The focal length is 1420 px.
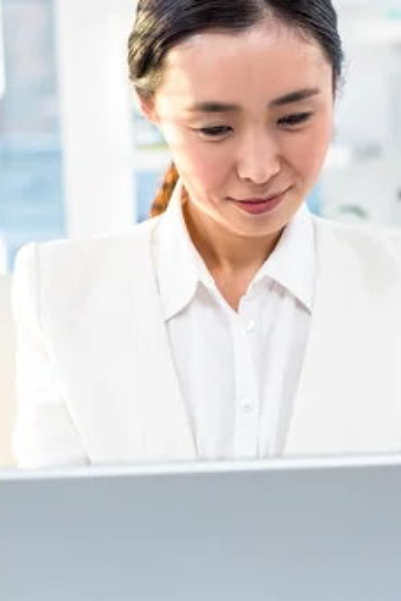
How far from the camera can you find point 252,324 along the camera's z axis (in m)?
1.48

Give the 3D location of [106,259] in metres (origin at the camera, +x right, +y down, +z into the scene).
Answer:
(-0.10, -0.04, 1.49)

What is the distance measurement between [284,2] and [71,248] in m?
0.35

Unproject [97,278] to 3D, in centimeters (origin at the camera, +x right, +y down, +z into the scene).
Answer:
(-11, -2, 147)

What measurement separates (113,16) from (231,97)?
5.93 ft

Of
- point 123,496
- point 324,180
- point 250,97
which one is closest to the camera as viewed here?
point 123,496

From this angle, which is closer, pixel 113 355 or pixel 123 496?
pixel 123 496

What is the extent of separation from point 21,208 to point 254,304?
3124mm

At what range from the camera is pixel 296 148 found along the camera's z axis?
131 cm

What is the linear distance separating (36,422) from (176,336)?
0.17 metres

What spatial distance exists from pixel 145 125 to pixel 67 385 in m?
1.68

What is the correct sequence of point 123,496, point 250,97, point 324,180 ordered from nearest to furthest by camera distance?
point 123,496 → point 250,97 → point 324,180

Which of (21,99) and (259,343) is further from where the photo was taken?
(21,99)

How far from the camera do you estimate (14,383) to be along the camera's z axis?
1.74 metres

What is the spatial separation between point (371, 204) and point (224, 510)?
86.3 inches

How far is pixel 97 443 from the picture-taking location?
1409 millimetres

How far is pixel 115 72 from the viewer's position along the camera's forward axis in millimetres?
3082

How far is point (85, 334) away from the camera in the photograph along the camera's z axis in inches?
56.2

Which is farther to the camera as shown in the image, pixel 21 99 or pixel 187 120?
pixel 21 99

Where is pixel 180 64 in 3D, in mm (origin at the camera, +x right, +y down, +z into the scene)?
(-19, -224, 1350)

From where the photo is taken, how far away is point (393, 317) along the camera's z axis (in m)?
1.45

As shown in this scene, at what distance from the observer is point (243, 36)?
4.35ft

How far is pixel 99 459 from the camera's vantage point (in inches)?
55.4
